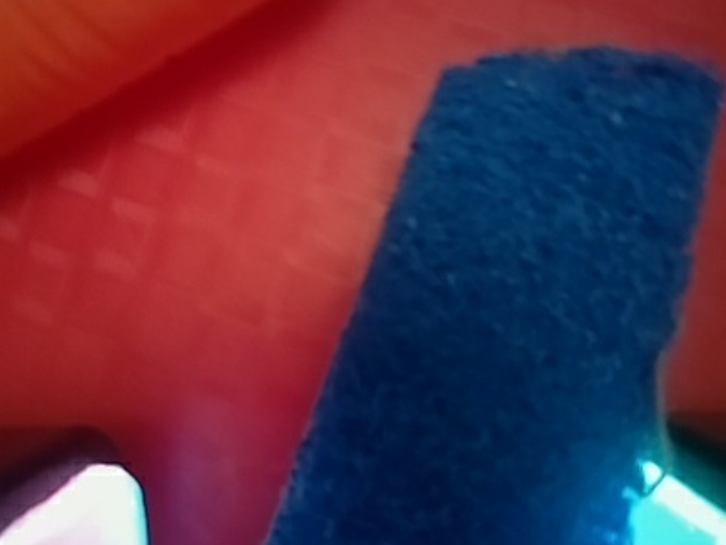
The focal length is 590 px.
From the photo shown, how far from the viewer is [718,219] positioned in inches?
3.13

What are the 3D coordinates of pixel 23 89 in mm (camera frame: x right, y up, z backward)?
(-44, 23, -72)

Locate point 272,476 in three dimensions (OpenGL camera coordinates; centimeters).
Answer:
(-1.3, -2.9, -8.2)

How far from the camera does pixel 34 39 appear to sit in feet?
0.222

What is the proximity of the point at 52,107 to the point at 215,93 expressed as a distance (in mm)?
22

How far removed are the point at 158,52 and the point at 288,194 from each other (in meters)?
0.026

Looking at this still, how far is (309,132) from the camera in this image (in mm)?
84

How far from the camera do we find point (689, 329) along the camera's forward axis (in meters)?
0.079

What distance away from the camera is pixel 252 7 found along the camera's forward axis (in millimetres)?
78

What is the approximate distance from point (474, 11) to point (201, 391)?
0.220 feet

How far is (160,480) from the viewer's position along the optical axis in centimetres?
8.3

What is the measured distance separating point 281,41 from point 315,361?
0.047 meters

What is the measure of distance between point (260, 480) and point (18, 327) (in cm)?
4.3

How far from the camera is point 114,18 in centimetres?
6.9

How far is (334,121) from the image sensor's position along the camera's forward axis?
0.084 m

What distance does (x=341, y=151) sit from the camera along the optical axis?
83 millimetres

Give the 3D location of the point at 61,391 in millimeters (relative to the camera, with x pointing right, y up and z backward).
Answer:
(-45, -18, -85)

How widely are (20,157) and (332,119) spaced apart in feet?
0.159
